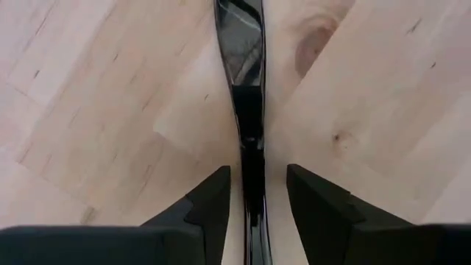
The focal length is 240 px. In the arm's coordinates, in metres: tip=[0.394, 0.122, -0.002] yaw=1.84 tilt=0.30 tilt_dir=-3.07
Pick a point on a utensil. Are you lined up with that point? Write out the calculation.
Utensil: at (246, 117)
Where the gripper would land: (259, 176)
Error right in the image ≈ -0.006 m
Error up in the image ≈ 0.028 m
Image right, in the arm's axes = (cos(yaw), sin(yaw)) = (cos(1.84), sin(1.84)) = (-0.266, 0.964)
Image up, in the arm's axes = (-sin(yaw), cos(yaw)) = (-0.964, -0.266)
Move = error right · image right + error up · image up = -0.006 · (-0.266, 0.964) + 0.028 · (-0.964, -0.266) = (-0.025, -0.013) m
Goal = tip + move = (0.394, 0.122) + (-0.025, -0.013) = (0.369, 0.109) m
Distance to move = √((-0.025)² + (-0.013)²) = 0.028 m
Lined up (within 0.02 m)? 0.028 ≥ 0.02, so no
